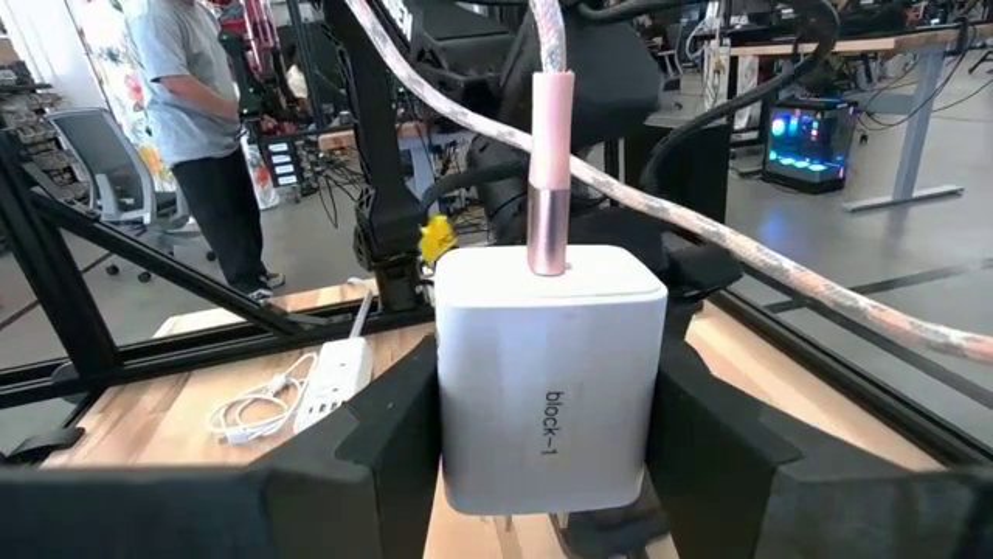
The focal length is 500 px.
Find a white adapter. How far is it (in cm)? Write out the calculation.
Location: (550, 340)
Edge pixels: (439, 382), (655, 378)
Span in pixels = √((655 − 439)² + (382 − 378)²) = 216 px
Physical span ≈ 3.8 cm
Depth = focal length × physical span / span in pixels = 500 × 3.8 / 216 = 8.8 cm
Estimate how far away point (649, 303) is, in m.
0.083
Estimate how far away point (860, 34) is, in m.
2.546
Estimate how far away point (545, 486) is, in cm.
9.1
